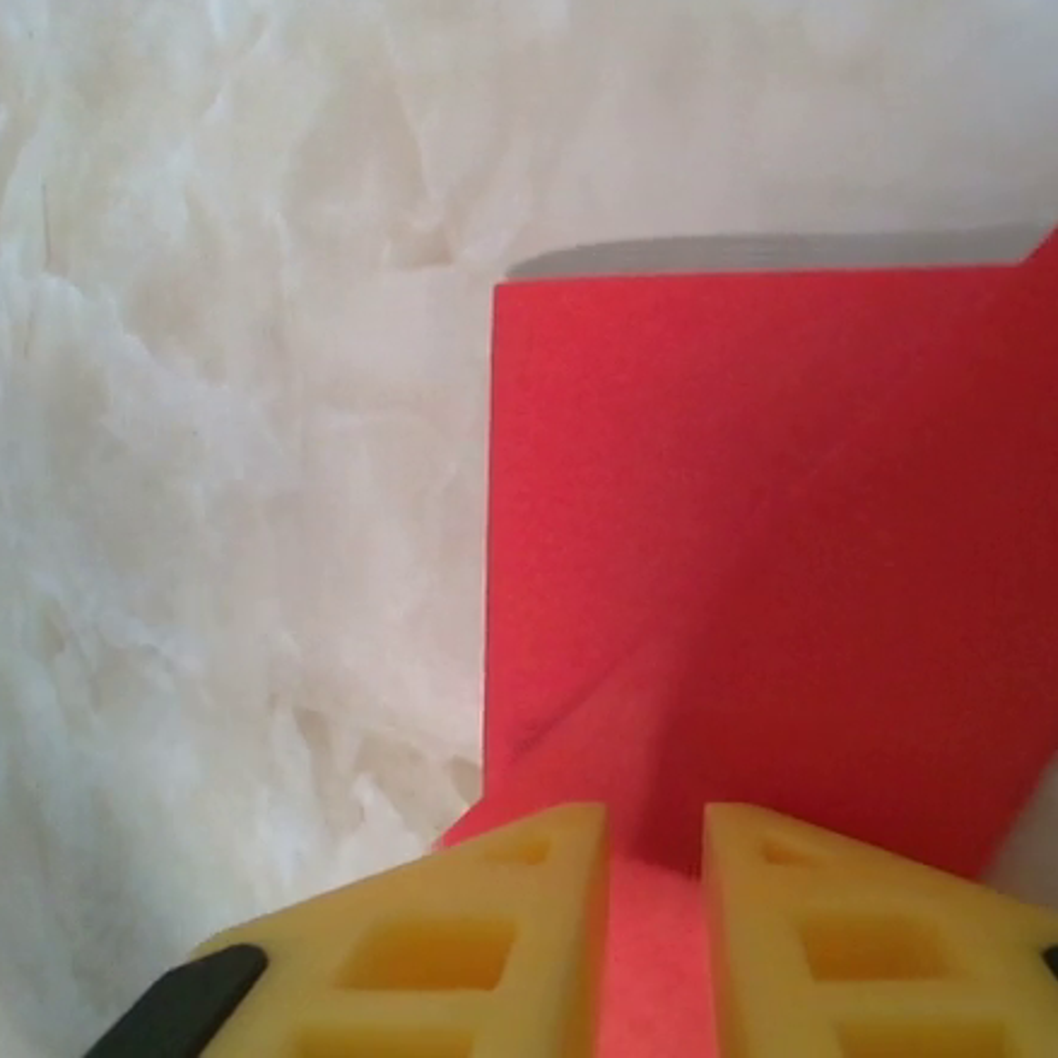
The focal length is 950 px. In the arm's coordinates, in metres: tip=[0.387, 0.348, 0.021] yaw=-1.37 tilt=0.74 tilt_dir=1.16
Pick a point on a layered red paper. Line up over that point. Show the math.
Layered red paper: at (837, 529)
Going straight down, the gripper lands at: (696, 826)
Offset right in the picture ≈ 0.017 m
Offset up in the picture ≈ 0.031 m
Picture right, in the arm's axes = (cos(yaw), sin(yaw)) = (cos(-1.37), sin(-1.37)) = (0.199, -0.980)
Picture up, in the arm's axes = (-sin(yaw), cos(yaw)) = (0.980, 0.199)
Move = offset right × picture right + offset up × picture up = 0.017 × (0.199, -0.980) + 0.031 × (0.980, 0.199) = (0.034, -0.010) m
Target = tip + move = (0.387, 0.348) + (0.034, -0.010) = (0.421, 0.338) m
Distance to move = √(0.034² + (-0.010)²) = 0.035 m
Lined up already (within 0.02 m)? 0.035 ≥ 0.02, so no
